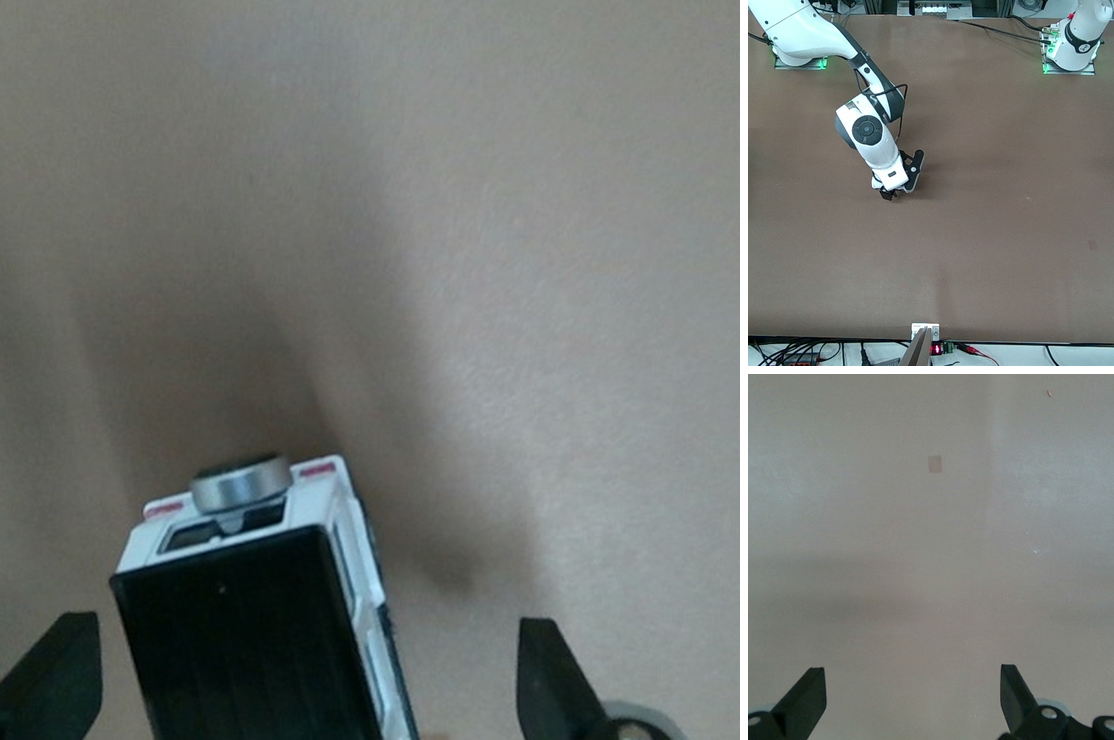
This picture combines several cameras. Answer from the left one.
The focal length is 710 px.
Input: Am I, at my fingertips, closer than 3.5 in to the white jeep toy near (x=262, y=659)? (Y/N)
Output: Y
